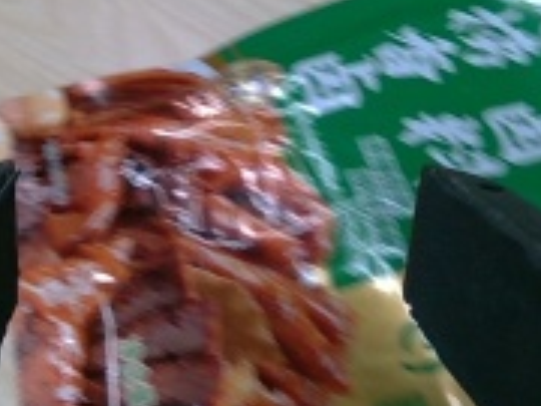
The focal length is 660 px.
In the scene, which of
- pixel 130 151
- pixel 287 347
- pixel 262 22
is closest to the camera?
pixel 287 347

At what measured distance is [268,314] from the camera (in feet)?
0.607

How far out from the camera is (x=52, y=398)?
0.183 meters

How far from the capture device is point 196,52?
23.8 cm

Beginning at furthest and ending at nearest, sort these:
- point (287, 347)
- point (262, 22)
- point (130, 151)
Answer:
point (262, 22), point (130, 151), point (287, 347)

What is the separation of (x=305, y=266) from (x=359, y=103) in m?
0.057

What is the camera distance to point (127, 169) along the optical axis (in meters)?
0.206

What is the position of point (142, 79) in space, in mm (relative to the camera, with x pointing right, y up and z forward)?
(-46, 44, 229)

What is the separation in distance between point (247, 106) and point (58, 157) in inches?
2.59

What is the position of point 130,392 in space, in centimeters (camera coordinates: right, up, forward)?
(-3.9, -5.2, 18.0)

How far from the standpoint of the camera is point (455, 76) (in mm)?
215

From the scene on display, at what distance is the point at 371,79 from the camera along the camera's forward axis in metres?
0.215

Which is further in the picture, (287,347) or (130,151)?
(130,151)

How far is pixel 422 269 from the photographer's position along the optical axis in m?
0.100

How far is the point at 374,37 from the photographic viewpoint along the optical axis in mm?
223

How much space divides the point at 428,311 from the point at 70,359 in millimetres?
122

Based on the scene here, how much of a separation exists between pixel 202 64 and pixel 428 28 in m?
0.076

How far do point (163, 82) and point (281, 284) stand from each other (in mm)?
86

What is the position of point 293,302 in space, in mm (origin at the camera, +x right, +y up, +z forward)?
(5, -27, 186)

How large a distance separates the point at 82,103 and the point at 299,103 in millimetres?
76

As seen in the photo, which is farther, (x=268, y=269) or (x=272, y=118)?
(x=272, y=118)

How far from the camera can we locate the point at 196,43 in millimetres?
240
